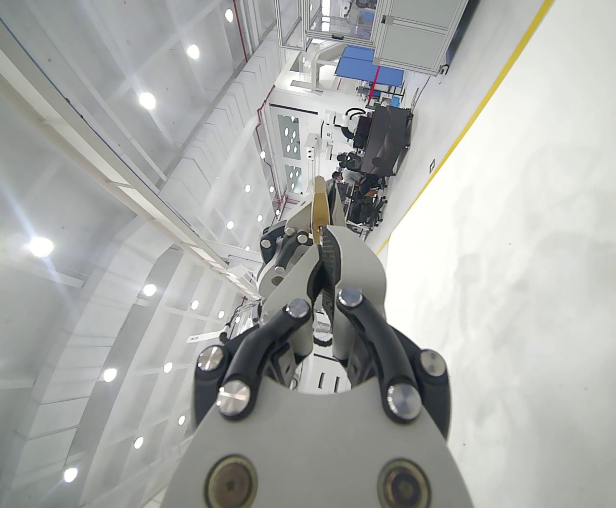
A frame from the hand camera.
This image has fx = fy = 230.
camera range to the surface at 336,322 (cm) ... 10.6
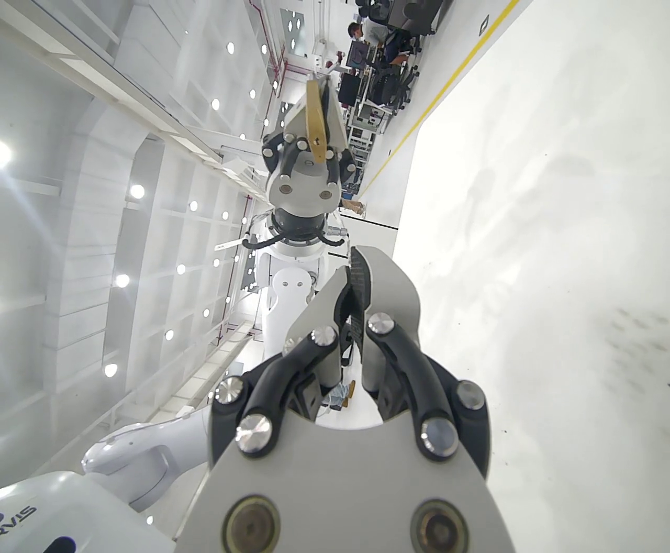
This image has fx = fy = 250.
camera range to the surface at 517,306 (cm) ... 24.3
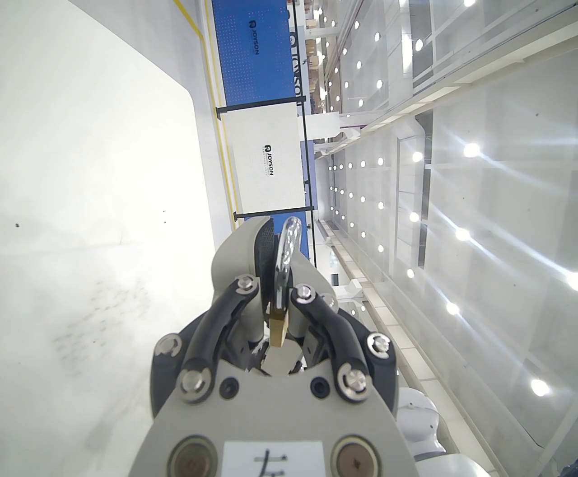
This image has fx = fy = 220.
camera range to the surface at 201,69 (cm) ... 247.9
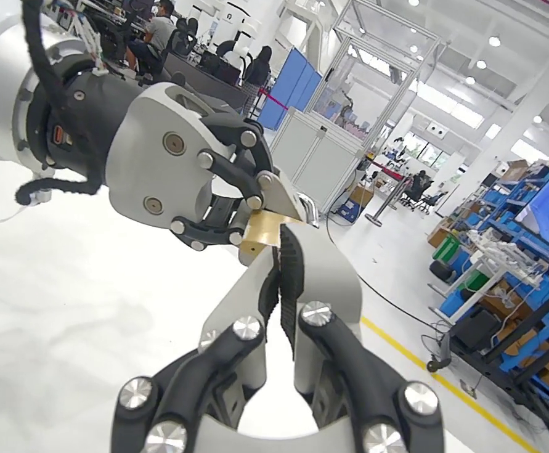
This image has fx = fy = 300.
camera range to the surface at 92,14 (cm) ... 375.5
